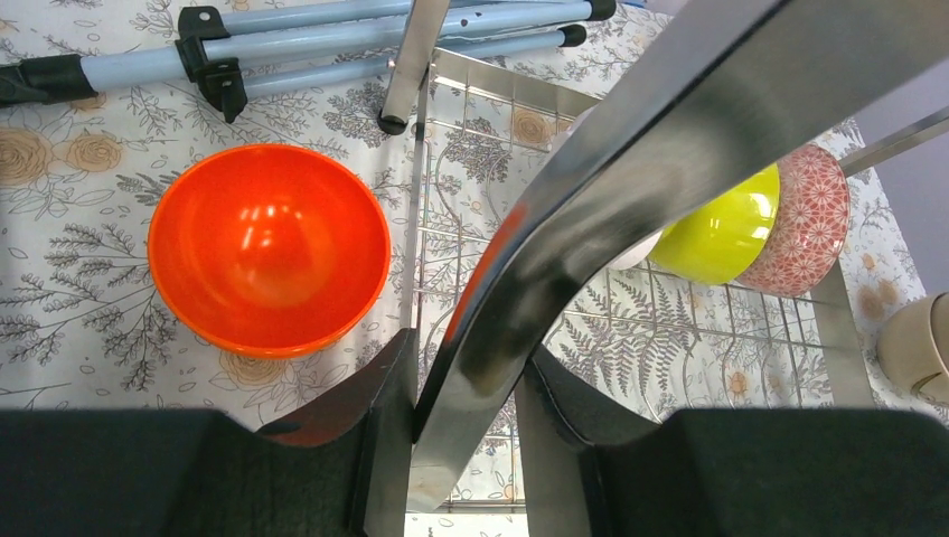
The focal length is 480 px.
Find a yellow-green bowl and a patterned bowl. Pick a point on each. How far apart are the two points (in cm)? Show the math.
Yellow-green bowl: at (710, 246), depth ≈ 31.0 cm
Patterned bowl: at (792, 265), depth ≈ 32.0 cm
Offset in the image plane ≈ 6.2 cm
Depth offset = 32.0 - 31.0 = 1.0 cm
Straight-line distance = √(offset in the image plane² + depth offset²) = √(6.2² + 1.0²) = 6.3 cm
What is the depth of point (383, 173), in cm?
36.1
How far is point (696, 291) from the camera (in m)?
0.435
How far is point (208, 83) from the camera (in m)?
0.299
